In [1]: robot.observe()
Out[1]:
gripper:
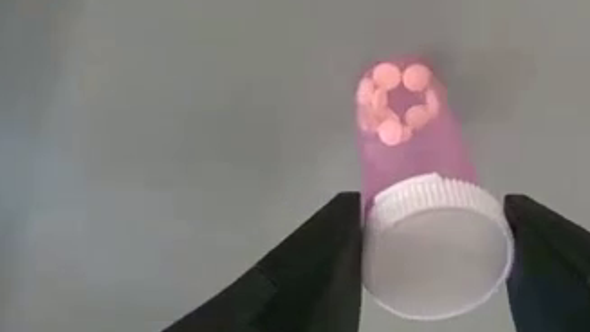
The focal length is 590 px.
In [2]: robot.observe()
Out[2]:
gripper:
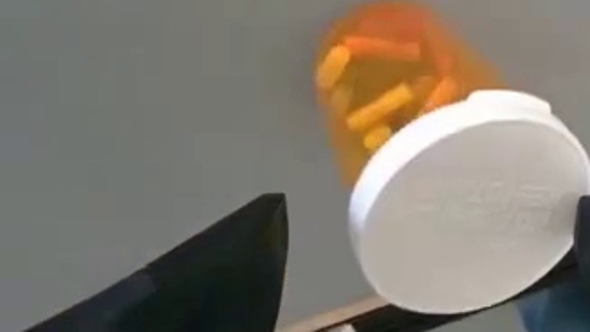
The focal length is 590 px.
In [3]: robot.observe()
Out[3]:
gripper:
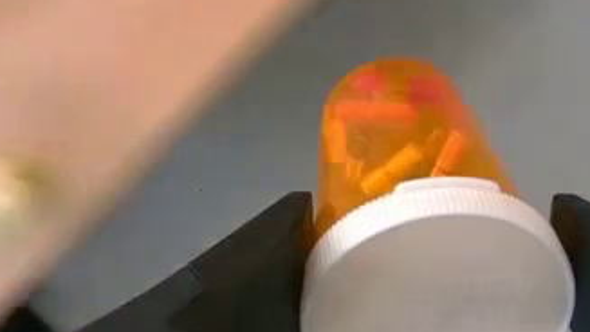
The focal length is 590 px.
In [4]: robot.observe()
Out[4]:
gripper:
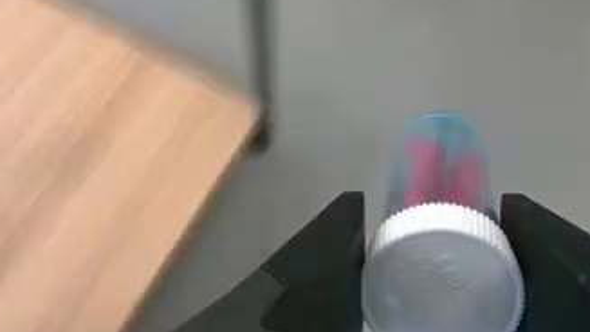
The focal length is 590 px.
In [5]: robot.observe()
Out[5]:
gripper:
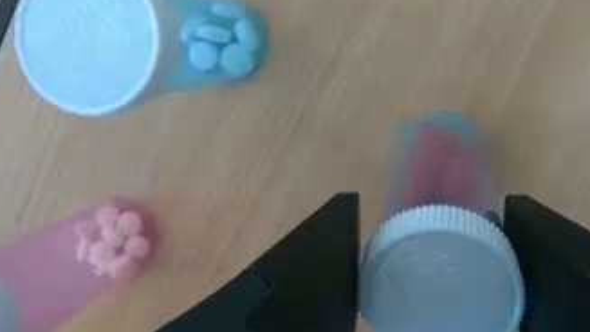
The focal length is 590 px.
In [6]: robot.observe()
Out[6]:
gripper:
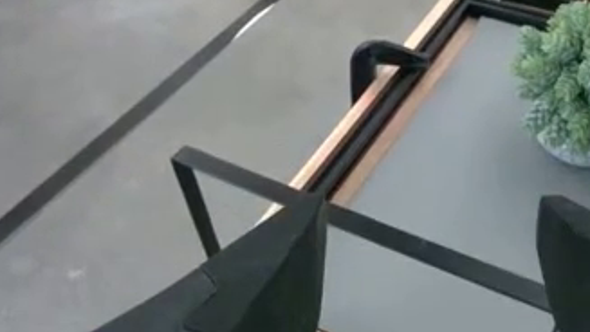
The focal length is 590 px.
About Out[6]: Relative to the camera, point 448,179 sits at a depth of 50.3cm.
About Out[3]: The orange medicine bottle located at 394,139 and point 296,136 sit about 12.0cm from each other.
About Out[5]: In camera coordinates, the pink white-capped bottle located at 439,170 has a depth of 11.8cm.
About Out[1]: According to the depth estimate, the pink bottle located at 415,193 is 9.4cm from the camera.
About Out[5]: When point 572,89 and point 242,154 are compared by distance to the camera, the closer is point 572,89.
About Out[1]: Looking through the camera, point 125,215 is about 18.9cm away.
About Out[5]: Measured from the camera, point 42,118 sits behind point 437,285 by 9.0cm.
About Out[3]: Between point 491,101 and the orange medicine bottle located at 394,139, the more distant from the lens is point 491,101.
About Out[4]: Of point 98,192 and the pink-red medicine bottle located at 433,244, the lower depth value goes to the pink-red medicine bottle located at 433,244.
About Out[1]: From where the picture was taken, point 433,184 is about 9.4cm away.
